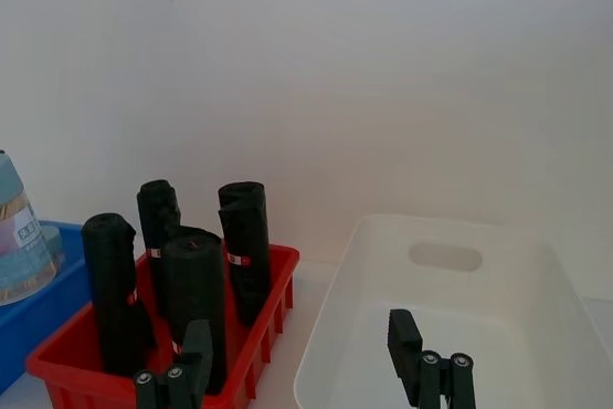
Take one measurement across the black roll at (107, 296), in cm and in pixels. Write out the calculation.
Real size ≈ 3.7 cm
Opposite edges: (92, 299), (135, 291)
Size in pixels = √((135 - 92)² + (299 - 291)²) = 44 px
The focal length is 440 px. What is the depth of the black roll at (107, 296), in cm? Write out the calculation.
Depth = focal length × real size / size in pixels = 440 × 3.7 / 44 = 37.0 cm
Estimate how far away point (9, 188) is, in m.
0.24
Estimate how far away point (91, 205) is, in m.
0.71
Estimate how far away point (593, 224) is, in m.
0.50
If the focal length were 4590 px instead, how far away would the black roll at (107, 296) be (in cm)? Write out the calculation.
Depth = focal length × real size / size in pixels = 4590 × 3.7 / 44 = 386.0 cm
